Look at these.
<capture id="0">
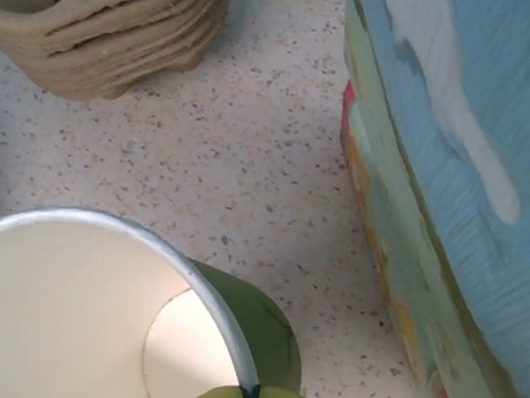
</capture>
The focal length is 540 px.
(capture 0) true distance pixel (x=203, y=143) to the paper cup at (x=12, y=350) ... 0.159 m
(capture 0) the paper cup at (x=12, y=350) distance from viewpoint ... 0.137 m
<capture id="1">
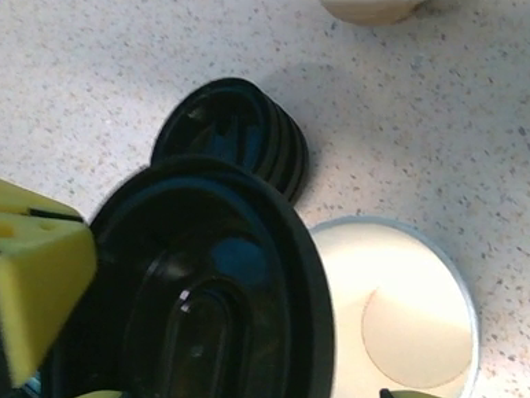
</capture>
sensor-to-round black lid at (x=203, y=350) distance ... 0.133 m
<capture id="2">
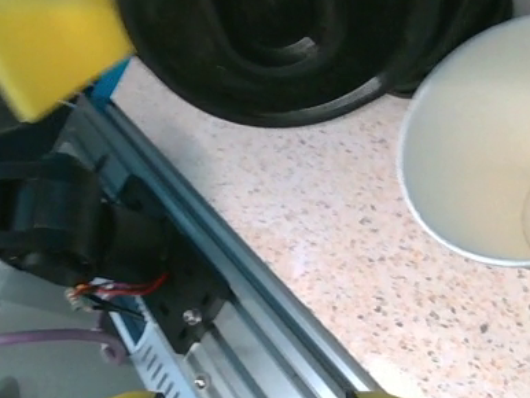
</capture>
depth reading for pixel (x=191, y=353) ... 0.420 m
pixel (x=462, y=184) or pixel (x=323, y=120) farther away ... Pixel (x=462, y=184)
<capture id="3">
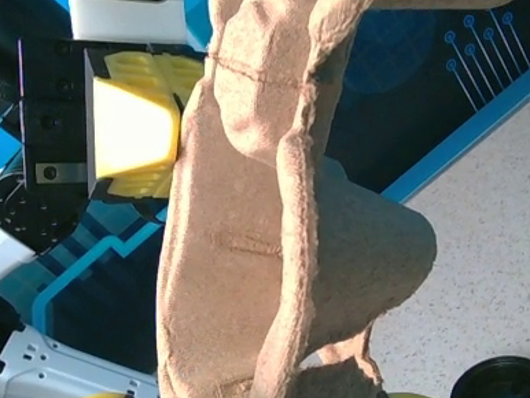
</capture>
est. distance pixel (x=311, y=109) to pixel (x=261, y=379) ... 0.048 m
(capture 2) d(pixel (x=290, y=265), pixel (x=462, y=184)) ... 0.169 m
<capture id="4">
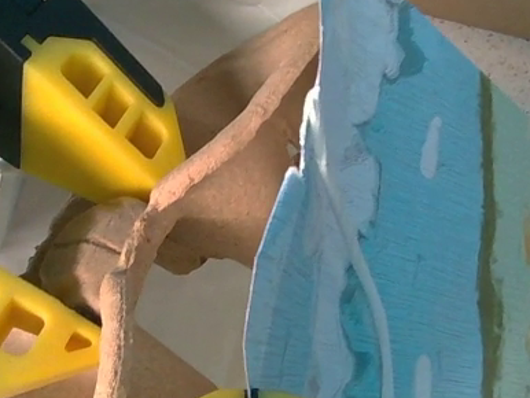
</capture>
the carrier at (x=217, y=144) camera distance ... 0.120 m
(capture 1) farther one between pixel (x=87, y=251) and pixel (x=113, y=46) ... Pixel (x=113, y=46)
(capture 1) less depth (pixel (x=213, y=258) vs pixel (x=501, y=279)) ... Pixel (x=213, y=258)
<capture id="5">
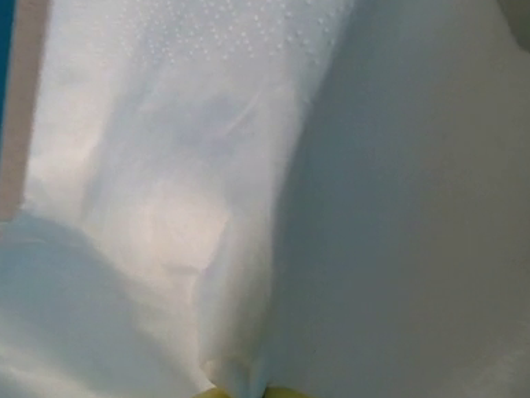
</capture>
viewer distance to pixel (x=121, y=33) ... 0.128 m
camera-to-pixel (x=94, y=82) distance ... 0.132 m
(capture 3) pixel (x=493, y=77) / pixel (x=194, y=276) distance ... 0.838 m
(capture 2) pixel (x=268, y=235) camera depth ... 0.399 m
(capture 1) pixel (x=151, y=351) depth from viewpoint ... 0.145 m
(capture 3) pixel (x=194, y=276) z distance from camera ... 0.172 m
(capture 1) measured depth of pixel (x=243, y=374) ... 0.123 m
